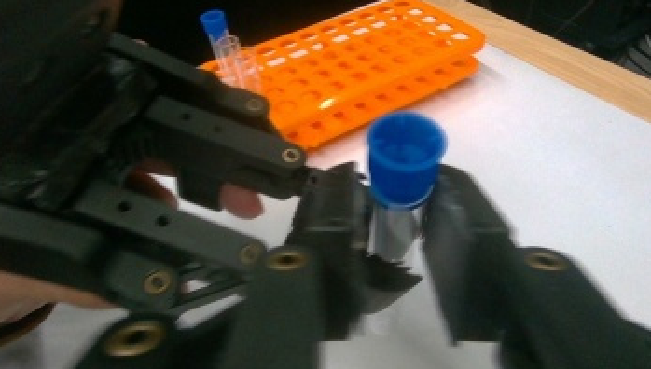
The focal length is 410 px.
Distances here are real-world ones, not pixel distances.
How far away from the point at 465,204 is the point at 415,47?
30.6 centimetres

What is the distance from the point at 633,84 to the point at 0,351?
56.1cm

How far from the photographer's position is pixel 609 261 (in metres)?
0.244

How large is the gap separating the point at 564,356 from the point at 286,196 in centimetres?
9.9

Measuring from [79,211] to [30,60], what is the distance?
3.6 centimetres

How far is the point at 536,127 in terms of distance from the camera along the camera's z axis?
0.334m

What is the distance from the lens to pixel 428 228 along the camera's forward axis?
93mm

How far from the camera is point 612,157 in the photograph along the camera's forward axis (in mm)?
301

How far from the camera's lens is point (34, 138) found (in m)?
0.104

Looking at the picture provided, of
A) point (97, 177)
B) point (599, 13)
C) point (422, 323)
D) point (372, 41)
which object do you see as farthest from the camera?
point (599, 13)

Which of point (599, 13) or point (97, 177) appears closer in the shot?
point (97, 177)

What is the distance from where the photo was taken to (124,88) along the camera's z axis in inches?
4.67

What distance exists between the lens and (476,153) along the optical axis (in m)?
0.321

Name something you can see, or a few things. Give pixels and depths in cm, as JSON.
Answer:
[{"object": "blue-capped tube", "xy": [213, 28], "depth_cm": 28.8}]

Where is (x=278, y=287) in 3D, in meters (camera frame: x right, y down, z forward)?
(-0.007, 0.016, 0.062)

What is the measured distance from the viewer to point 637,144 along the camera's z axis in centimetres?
30.7

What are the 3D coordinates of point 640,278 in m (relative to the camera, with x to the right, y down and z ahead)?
(0.192, 0.058, 0.234)

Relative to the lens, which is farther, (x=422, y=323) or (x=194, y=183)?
(x=422, y=323)
